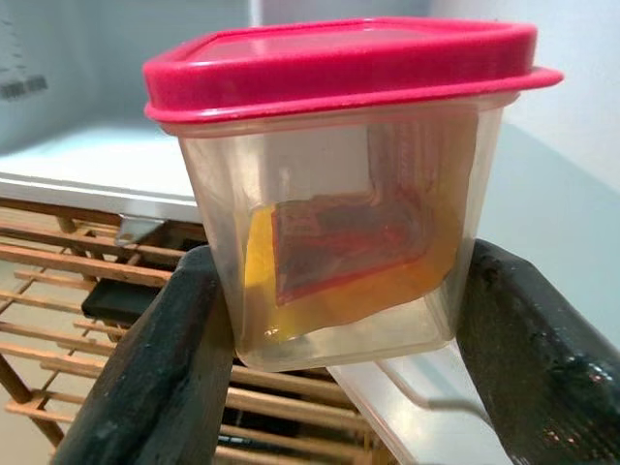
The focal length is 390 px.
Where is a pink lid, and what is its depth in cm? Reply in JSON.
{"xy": [300, 68], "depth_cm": 5.5}
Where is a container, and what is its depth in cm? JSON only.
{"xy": [257, 107], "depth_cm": 5.7}
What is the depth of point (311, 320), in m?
0.088
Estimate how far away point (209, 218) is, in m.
0.069
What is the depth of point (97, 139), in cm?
45.5
